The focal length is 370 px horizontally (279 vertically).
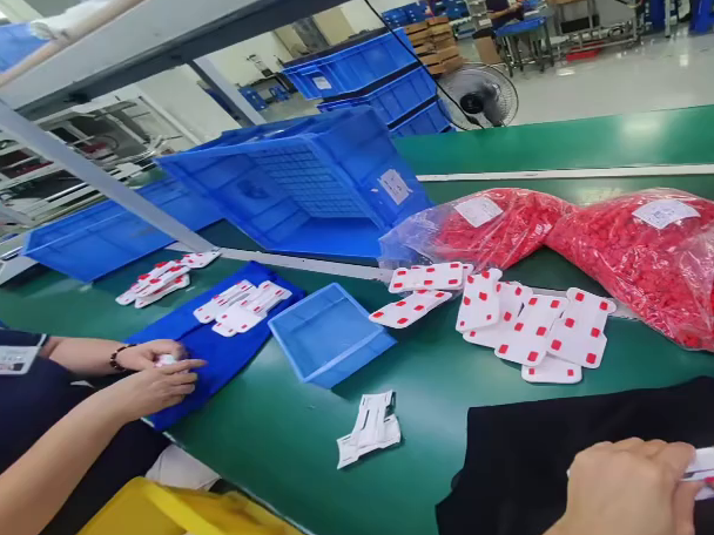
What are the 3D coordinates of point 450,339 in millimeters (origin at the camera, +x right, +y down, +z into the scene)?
(134, 142, 542)

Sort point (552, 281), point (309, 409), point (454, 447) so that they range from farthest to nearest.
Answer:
1. point (309, 409)
2. point (552, 281)
3. point (454, 447)

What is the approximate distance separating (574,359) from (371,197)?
0.454 meters

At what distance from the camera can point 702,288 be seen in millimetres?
295

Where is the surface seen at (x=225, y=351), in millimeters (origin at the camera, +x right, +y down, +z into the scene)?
(-223, 200, 810)

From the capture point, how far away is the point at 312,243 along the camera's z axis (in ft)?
3.698

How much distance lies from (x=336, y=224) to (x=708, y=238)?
93.4cm

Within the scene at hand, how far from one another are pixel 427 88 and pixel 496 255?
1435mm

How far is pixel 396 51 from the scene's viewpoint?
1.469m

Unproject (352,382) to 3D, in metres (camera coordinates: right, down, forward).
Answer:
(-0.002, 0.221, 0.588)

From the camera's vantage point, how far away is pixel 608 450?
0.845ft

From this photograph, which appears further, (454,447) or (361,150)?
(361,150)

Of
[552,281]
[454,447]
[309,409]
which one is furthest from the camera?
[309,409]

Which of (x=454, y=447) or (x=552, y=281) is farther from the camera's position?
(x=552, y=281)

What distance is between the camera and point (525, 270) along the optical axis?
573mm

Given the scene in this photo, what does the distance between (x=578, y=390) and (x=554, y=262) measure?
0.918 feet

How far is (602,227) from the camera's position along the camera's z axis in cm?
44.6

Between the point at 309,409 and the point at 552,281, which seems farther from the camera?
the point at 309,409

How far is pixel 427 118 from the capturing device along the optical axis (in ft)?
5.424

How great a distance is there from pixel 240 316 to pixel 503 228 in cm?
56.1

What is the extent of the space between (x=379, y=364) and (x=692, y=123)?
6.467 metres

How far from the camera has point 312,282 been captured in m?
0.876

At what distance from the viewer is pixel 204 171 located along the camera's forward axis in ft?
3.148
